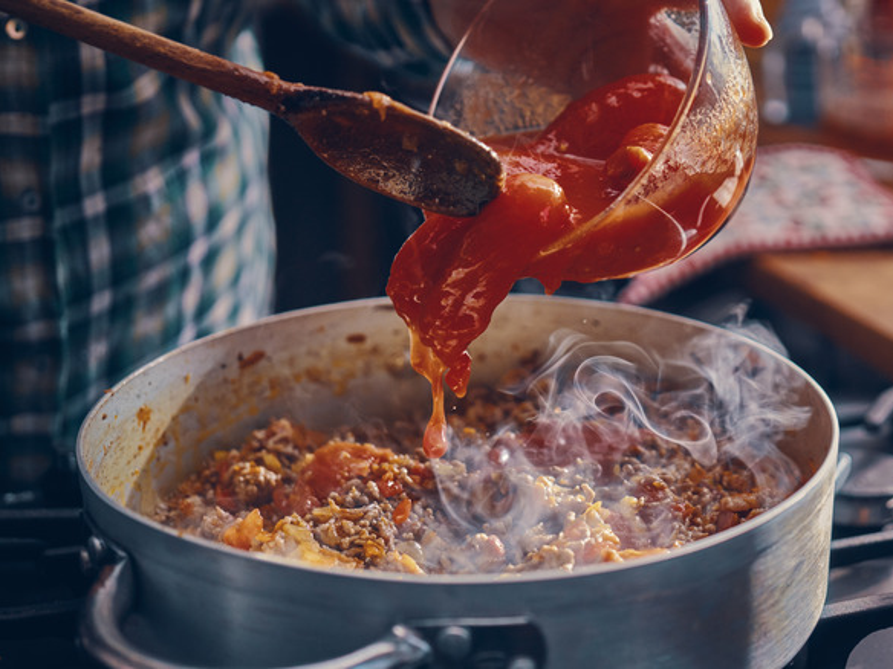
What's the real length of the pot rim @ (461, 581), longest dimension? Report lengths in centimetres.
About 28.0 cm.
